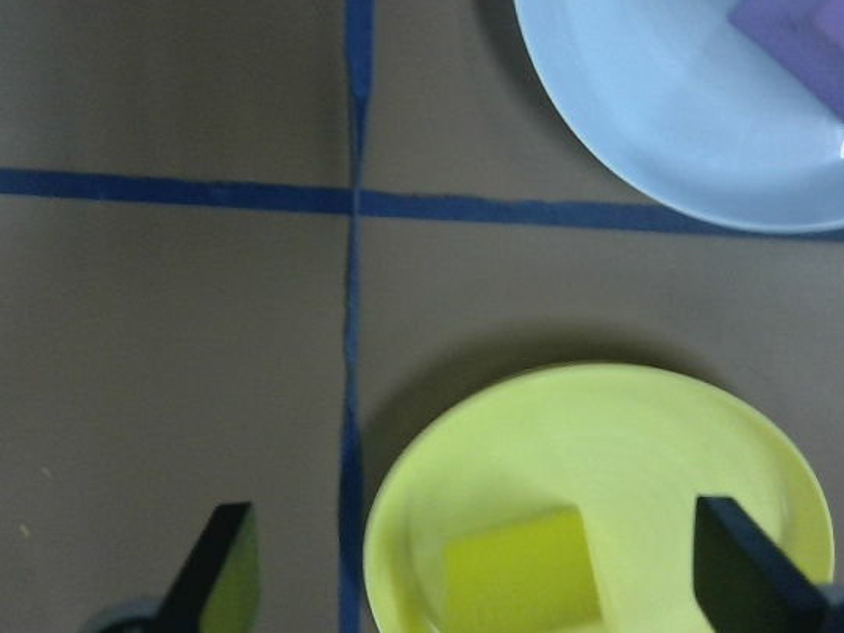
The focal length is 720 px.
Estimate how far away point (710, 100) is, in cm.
24.8
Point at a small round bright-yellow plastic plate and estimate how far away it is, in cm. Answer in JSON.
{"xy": [694, 447], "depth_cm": 28.9}
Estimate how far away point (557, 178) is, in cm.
26.5
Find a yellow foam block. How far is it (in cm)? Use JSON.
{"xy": [524, 568], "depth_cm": 28.8}
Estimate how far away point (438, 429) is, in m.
0.287
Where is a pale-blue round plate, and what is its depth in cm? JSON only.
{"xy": [647, 88], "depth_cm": 24.8}
